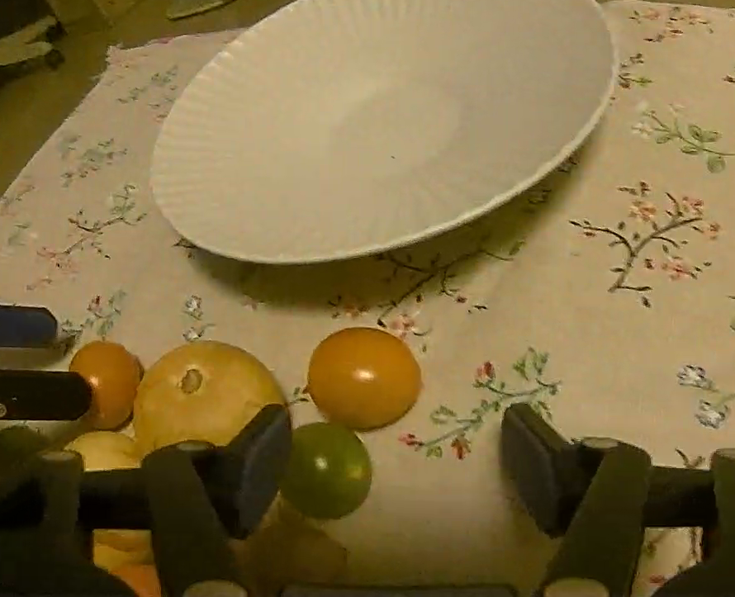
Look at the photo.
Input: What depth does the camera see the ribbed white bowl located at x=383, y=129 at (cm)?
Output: 28.6 cm, roughly.
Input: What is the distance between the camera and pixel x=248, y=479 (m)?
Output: Depth: 0.105 m.
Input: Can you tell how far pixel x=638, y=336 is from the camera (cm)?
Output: The camera is 18.4 cm from pixel x=638, y=336.
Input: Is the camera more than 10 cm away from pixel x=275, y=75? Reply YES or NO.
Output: YES
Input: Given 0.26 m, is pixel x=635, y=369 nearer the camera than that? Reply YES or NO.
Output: YES
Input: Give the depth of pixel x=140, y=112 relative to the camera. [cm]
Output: Pixel x=140, y=112 sits about 39.4 cm away.
